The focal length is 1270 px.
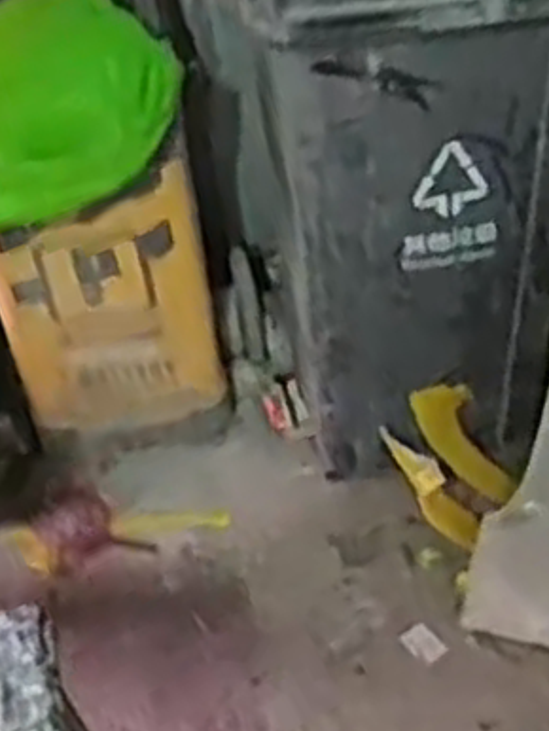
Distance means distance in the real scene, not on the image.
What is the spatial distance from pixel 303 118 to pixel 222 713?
792 mm

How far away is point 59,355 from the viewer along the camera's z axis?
6.474ft

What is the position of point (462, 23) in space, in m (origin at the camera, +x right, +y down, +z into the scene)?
(0.197, -0.349, 1.368)

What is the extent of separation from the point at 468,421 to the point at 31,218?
0.716 m

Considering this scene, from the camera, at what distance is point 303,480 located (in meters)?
2.063

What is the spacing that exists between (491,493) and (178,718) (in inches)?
24.09

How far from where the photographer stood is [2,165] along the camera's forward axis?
5.484 feet

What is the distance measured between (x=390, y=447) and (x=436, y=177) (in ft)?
1.372

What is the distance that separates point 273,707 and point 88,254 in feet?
2.212

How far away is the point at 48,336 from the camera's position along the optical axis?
1943 millimetres

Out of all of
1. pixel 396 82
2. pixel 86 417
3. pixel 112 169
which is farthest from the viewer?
pixel 86 417

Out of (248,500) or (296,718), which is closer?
(296,718)

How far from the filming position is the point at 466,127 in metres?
1.555

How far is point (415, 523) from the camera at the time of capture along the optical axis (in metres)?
1.949

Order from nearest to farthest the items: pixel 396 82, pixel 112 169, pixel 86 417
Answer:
pixel 396 82 < pixel 112 169 < pixel 86 417

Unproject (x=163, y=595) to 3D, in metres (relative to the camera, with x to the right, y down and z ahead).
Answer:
(-0.165, 0.340, 1.875)

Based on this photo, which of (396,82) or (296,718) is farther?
(296,718)

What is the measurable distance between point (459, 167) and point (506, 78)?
0.134 metres

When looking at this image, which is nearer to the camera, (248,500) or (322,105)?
(322,105)

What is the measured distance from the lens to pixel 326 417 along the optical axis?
197.9 centimetres

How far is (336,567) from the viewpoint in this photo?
192.3 centimetres

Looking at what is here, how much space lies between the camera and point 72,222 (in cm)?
177.5

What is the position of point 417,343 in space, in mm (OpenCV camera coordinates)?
(200, -30, 1789)
